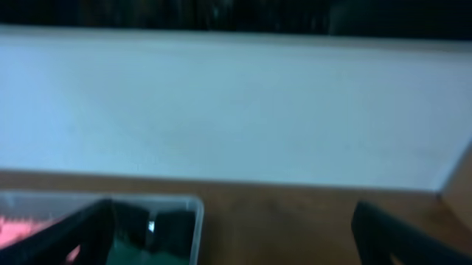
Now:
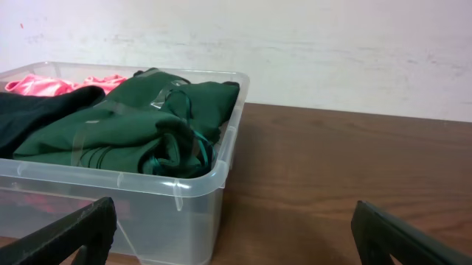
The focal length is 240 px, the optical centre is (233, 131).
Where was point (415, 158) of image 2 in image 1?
[350, 248]
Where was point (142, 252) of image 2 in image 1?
out of view
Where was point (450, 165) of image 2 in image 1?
hidden
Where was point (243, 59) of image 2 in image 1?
[201, 149]
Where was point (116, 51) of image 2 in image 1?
[75, 142]
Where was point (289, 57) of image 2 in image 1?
[243, 148]
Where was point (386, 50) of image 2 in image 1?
[326, 141]
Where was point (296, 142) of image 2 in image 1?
[252, 238]
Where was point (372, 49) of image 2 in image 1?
[313, 141]
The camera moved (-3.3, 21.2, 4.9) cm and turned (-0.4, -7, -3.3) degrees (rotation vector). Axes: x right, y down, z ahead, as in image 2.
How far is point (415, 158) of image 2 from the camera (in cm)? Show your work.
In image 1: (350, 248)
Lens distortion: small
Without the rotation = (350, 248) rotated by (0.4, 7, 3.3) degrees = (381, 262)
Shift in y = 262 − 158 = 104 px
Pixels from centre = 262 − 131 = 131 px
Depth = (focal length × move down − pixels from centre × move ahead) ÷ shift = (240 × 21.2 − 131 × 4.9) ÷ 104 = (5088 − 641.9) ÷ 104 = 4446.1 ÷ 104 = 42.8 cm
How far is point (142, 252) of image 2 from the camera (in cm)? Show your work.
In image 1: out of view, so can't triangulate
Depth by eye ≈ 23.6 cm
